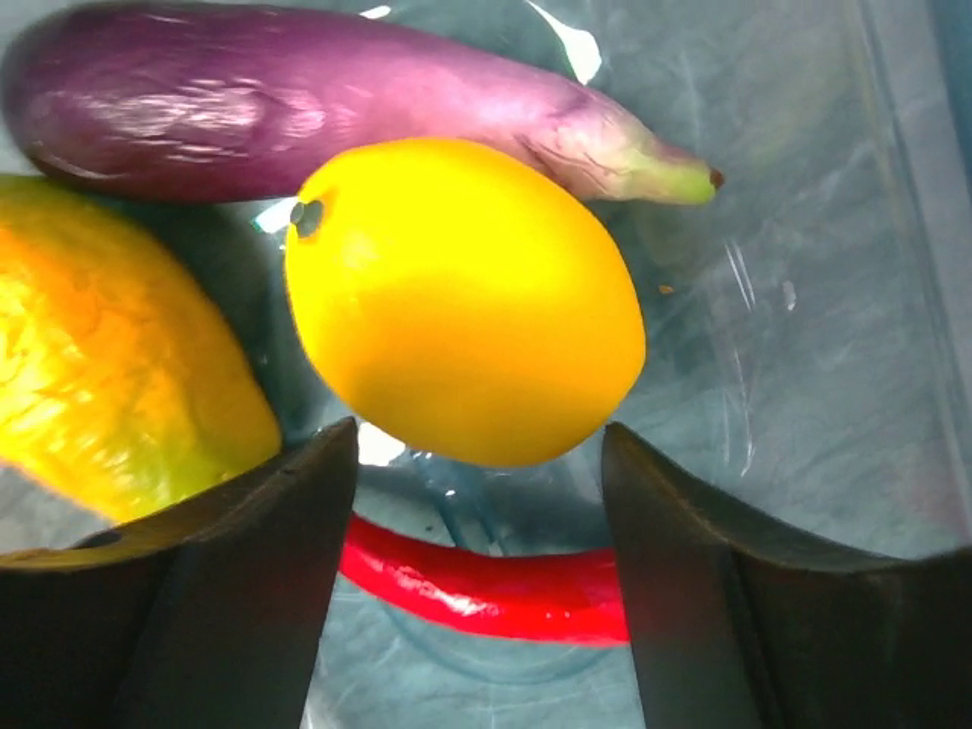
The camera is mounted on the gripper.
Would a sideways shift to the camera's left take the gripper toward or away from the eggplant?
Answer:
toward
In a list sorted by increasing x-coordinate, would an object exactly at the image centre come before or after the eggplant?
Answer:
after
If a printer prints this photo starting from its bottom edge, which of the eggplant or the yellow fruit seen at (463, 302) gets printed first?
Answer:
the yellow fruit
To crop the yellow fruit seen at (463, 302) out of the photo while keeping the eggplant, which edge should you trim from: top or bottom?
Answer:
bottom
